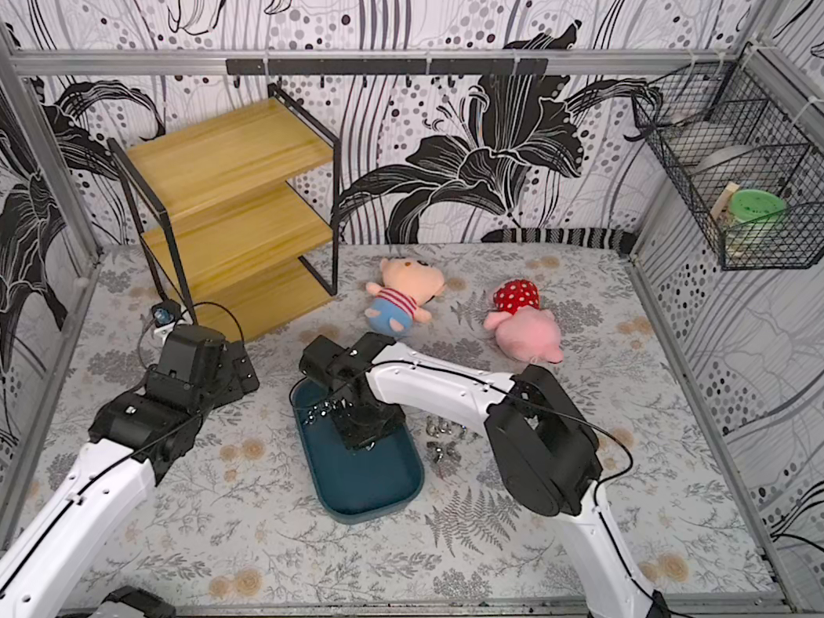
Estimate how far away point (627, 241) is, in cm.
124.6
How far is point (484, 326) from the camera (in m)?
1.07
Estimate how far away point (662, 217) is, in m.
1.18
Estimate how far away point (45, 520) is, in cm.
46.4
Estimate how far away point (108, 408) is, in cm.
54.7
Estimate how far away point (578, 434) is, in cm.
58.6
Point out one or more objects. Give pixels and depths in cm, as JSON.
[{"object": "wing nut between fingers", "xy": [443, 451], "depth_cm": 92.8}, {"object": "wooden three-tier shelf", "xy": [238, 212], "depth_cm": 106.5}, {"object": "pink pig plush red dress", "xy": [532, 333], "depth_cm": 100.3}]
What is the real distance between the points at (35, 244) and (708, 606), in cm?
123.6
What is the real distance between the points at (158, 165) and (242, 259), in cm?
20.9
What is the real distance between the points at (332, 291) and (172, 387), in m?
0.58
